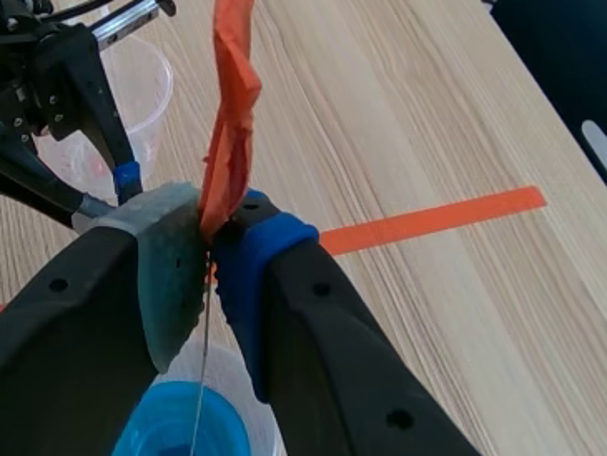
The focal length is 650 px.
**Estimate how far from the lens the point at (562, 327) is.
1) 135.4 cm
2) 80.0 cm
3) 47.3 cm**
3) 47.3 cm

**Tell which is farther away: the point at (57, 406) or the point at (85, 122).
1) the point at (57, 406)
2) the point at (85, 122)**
2) the point at (85, 122)

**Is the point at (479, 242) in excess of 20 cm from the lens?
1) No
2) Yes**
2) Yes

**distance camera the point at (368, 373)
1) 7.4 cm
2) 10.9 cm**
1) 7.4 cm

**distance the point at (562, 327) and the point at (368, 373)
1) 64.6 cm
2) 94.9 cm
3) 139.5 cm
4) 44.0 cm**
4) 44.0 cm

